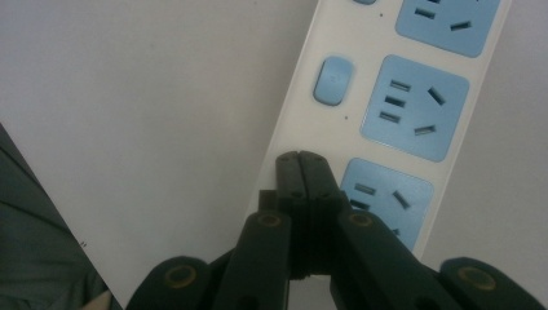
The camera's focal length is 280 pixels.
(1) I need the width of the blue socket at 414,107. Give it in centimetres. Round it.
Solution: ~3 cm
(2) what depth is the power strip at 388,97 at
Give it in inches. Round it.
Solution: ~4 in
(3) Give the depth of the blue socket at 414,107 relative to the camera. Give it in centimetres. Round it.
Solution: ~11 cm
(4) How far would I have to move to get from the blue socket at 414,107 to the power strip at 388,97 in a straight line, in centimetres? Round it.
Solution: ~1 cm
